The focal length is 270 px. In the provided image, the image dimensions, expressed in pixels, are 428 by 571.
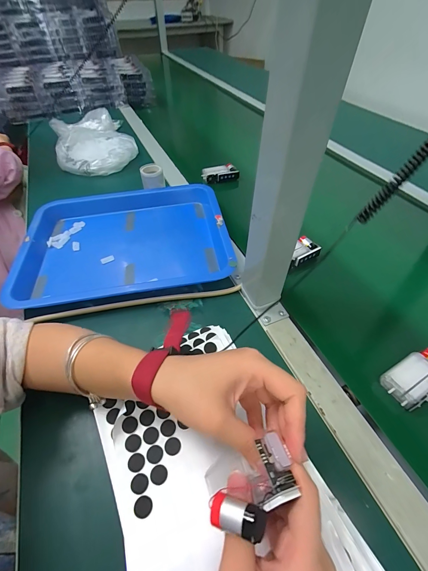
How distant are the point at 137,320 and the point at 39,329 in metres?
0.123

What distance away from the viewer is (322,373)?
1.050 ft

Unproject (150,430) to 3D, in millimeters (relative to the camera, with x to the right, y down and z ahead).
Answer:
(-61, 140, 262)

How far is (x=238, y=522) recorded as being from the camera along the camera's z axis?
14.8cm

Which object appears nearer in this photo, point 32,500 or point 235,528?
point 235,528

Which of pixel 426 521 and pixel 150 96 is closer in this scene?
pixel 426 521

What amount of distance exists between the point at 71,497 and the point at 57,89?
1137 mm

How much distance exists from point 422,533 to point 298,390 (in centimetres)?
18.8

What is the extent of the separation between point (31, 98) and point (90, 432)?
1081 millimetres

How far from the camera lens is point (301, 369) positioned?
0.324 metres

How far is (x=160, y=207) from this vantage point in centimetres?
54.0

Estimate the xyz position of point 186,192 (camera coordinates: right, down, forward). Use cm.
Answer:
(-5.5, -18.4, 53.9)

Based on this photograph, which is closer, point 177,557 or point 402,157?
point 177,557

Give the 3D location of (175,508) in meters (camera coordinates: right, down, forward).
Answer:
(-0.031, 0.182, 0.221)

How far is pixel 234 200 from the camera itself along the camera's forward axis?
2.206ft

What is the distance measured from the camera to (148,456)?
0.248 metres

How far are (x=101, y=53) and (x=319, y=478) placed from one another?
55.60 inches

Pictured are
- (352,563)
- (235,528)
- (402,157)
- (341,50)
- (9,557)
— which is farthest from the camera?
(402,157)

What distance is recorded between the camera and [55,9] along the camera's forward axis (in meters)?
1.108

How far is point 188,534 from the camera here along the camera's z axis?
21.1cm

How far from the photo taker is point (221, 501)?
15.8cm

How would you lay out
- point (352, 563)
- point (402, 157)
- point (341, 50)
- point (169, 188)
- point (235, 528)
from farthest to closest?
1. point (402, 157)
2. point (169, 188)
3. point (352, 563)
4. point (341, 50)
5. point (235, 528)

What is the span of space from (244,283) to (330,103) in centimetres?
24.6
